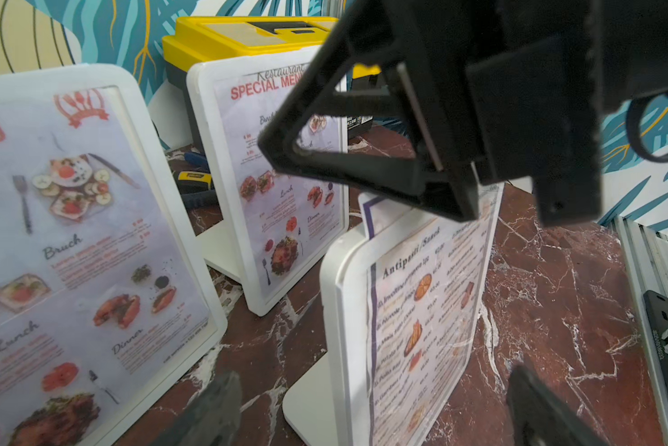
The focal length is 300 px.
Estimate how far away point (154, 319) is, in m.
0.225
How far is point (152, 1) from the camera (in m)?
0.419
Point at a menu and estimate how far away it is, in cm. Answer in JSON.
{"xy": [73, 300], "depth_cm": 17.9}
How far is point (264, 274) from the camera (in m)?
0.294
